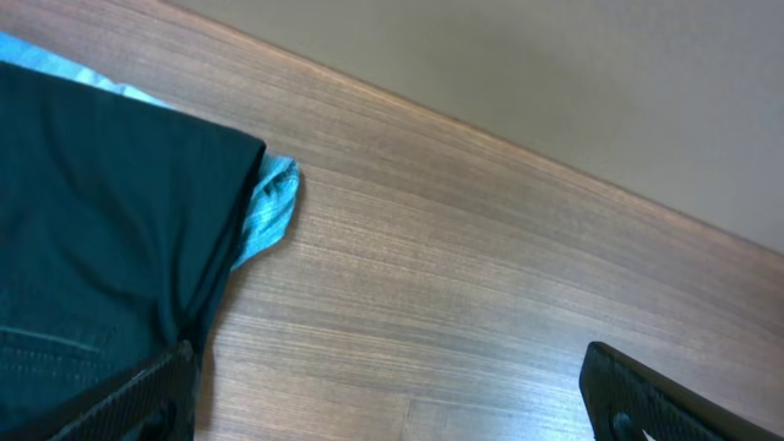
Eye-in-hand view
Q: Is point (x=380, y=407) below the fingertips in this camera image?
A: Yes
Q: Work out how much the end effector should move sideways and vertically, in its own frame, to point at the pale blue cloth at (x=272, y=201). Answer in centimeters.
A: Left: 9.5 centimeters, down: 5.2 centimeters
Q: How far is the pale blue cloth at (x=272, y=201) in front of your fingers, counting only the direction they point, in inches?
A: 8.6 inches
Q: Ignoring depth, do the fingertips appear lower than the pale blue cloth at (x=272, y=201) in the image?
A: Yes
